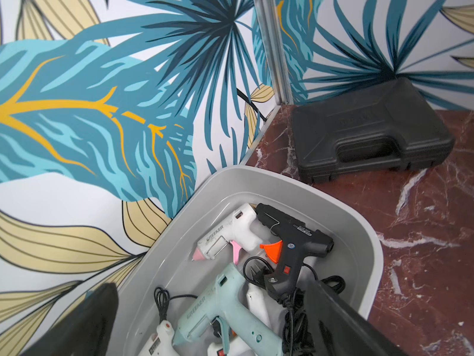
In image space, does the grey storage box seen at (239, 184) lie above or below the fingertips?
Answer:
Above
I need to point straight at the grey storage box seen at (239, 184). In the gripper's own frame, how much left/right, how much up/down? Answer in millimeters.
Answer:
Right 69 millimeters, down 138 millimeters
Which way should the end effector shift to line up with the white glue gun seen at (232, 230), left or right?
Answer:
Right
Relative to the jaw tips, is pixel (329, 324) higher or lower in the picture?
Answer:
Lower
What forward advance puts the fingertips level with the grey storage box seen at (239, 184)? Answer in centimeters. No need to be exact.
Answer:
About 35 centimeters
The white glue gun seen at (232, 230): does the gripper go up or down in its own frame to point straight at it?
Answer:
Down
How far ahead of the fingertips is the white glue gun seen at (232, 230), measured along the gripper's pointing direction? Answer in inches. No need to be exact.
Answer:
About 10 inches
